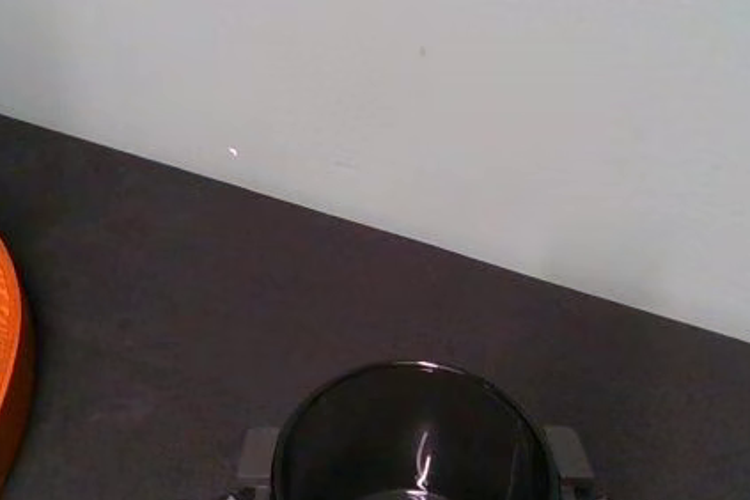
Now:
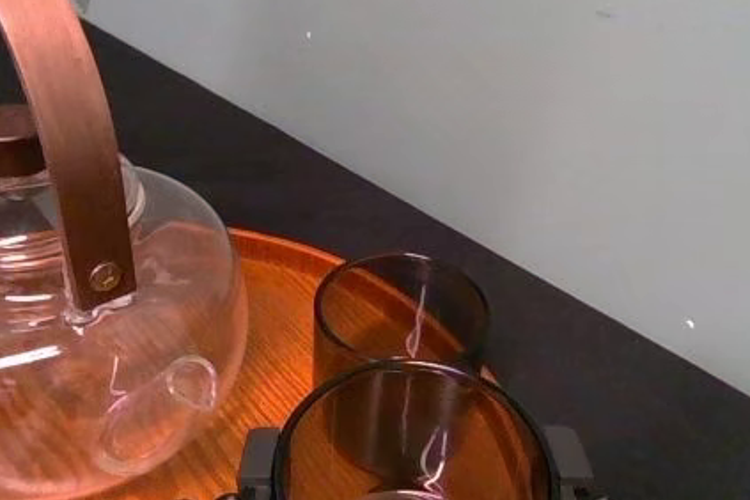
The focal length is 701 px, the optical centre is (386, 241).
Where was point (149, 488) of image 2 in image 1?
out of view
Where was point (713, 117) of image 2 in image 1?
out of view
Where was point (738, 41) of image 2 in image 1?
out of view
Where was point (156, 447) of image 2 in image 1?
out of view
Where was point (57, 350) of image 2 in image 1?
out of view
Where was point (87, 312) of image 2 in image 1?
out of view
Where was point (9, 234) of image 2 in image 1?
out of view
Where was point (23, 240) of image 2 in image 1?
out of view
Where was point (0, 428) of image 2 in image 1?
out of view
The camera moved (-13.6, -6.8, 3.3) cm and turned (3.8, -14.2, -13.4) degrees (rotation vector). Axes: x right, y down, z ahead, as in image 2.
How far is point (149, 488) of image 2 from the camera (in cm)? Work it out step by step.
Same point in image 1: out of view, so can't triangulate
Depth ≈ 25.6 cm
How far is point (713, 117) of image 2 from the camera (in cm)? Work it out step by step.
Same point in image 1: out of view, so can't triangulate
Depth ≈ 30.9 cm
